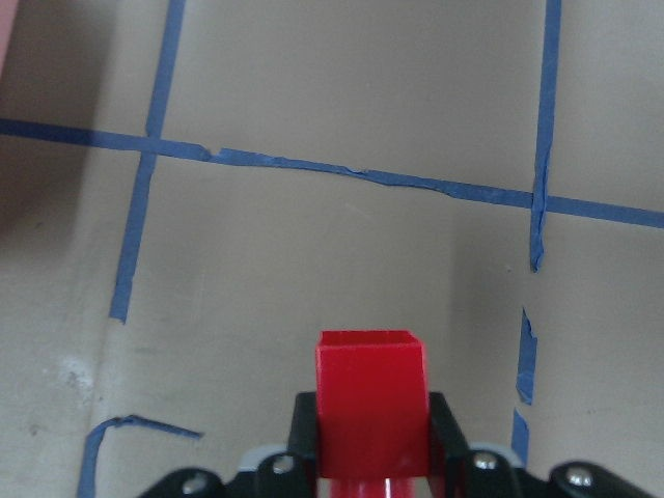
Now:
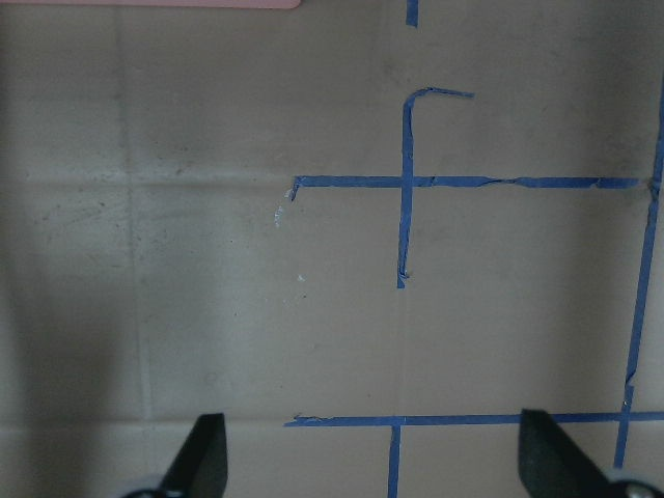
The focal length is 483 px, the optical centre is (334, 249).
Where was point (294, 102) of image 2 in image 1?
out of view
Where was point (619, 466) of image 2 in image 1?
out of view
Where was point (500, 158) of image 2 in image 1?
out of view
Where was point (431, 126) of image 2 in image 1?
[130, 475]
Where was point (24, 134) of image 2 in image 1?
out of view
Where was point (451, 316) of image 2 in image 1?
out of view
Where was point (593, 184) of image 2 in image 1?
out of view
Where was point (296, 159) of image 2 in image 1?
out of view
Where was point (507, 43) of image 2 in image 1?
[266, 361]
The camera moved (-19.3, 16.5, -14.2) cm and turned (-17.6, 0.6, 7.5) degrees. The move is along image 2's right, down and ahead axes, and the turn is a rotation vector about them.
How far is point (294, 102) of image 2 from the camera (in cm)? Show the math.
Same point in image 1: out of view, so can't triangulate
Estimated depth ≈ 42.9 cm
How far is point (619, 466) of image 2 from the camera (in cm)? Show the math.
Same point in image 1: out of view, so can't triangulate
Estimated depth ≈ 51.3 cm
